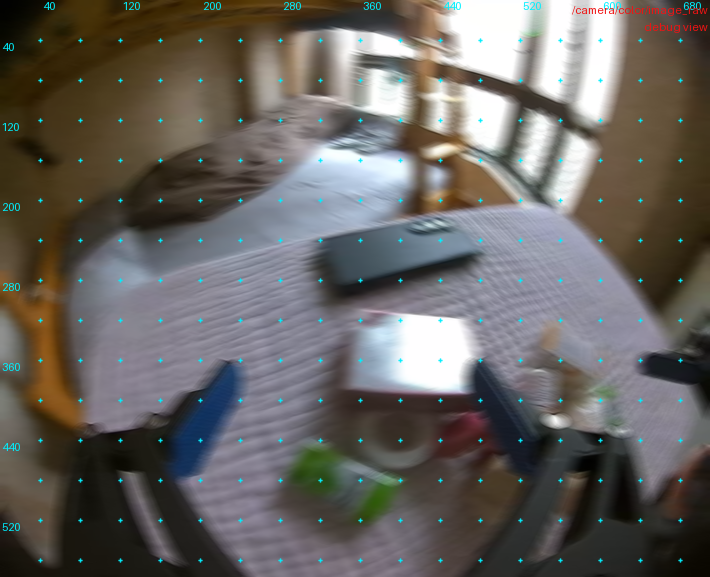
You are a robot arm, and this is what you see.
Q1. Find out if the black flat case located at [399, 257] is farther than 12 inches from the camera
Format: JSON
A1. {"answer": false}

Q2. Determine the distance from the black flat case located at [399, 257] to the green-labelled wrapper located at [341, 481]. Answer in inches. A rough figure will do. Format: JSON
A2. {"answer_in": 7}

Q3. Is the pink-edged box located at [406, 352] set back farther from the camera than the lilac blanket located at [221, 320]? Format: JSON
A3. {"answer": false}

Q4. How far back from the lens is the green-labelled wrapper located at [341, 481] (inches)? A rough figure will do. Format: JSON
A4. {"answer_in": 5}

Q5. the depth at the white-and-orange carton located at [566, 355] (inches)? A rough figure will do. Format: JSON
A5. {"answer_in": 6}

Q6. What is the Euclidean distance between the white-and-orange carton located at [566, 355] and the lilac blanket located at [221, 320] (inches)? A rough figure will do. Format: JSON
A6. {"answer_in": 10}

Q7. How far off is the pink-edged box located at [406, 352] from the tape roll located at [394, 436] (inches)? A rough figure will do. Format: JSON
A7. {"answer_in": 2}

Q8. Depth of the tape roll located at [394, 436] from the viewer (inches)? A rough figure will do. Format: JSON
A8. {"answer_in": 5}

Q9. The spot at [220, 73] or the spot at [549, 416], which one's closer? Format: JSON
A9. {"answer": "spot at [549, 416]"}

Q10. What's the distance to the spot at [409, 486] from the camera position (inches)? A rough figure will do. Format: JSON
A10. {"answer_in": 5}

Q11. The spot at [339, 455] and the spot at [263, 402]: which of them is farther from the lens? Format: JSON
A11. {"answer": "spot at [263, 402]"}

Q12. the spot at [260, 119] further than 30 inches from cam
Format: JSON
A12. {"answer": true}

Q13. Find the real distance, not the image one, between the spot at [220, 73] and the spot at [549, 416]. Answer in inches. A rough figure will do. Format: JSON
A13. {"answer_in": 92}

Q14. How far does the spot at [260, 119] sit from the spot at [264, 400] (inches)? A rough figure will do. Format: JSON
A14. {"answer_in": 80}

